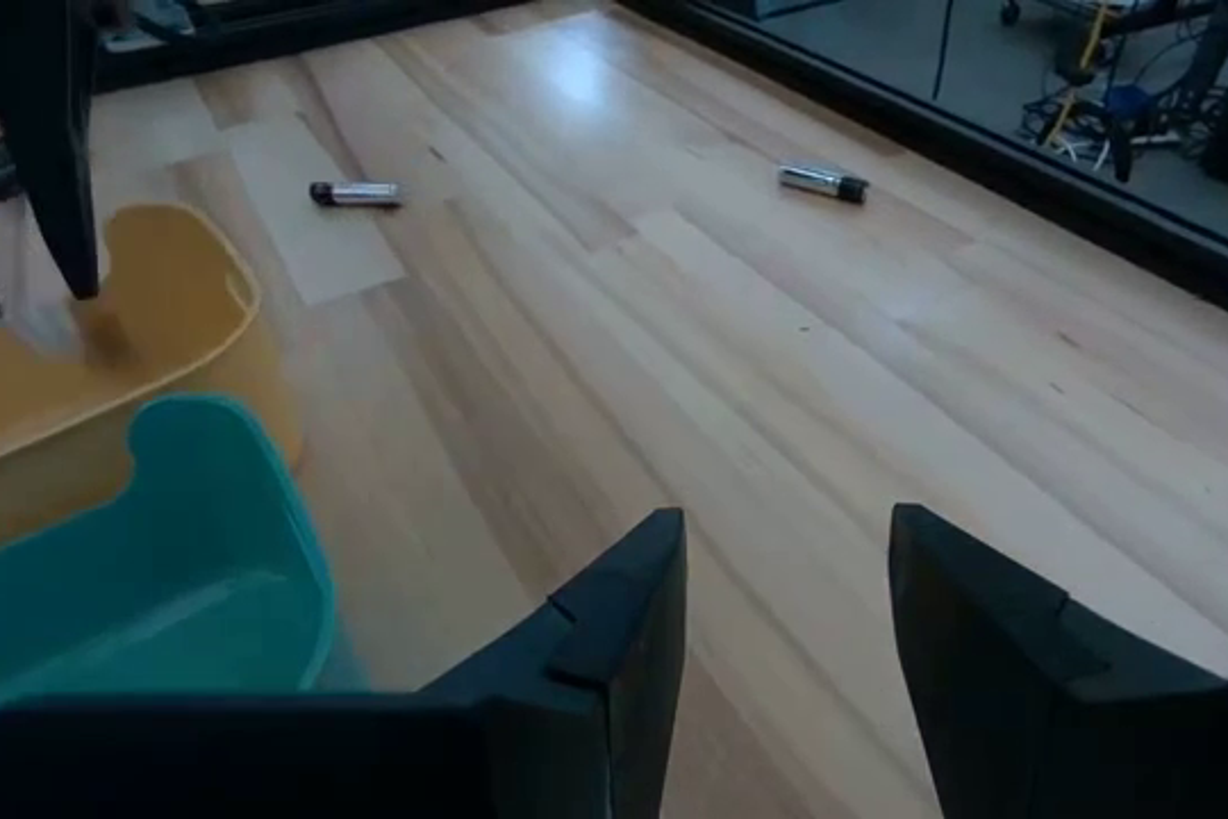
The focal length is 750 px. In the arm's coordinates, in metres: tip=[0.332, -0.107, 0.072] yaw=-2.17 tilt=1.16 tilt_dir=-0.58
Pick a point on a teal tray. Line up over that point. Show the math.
Teal tray: pixel (128, 547)
Spot straight below the gripper: (765, 767)
Error right in the picture: about -0.155 m
Error up in the picture: about 0.042 m
Picture right, in the arm's axes = (cos(yaw), sin(yaw)) = (cos(-2.17), sin(-2.17)) = (-0.564, -0.826)
Picture up, in the arm's axes = (-sin(yaw), cos(yaw)) = (0.826, -0.564)
Move = error right * picture right + error up * picture up = -0.155 * (-0.564, -0.826) + 0.042 * (0.826, -0.564) = (0.122, 0.104) m
New position = tip + move = (0.332, -0.107) + (0.122, 0.104) = (0.454, -0.003) m
Distance to move = sqrt(0.122^2 + 0.104^2) = 0.160 m
Lined up before moving (within 0.02 m)? 0.160 >= 0.02, so no
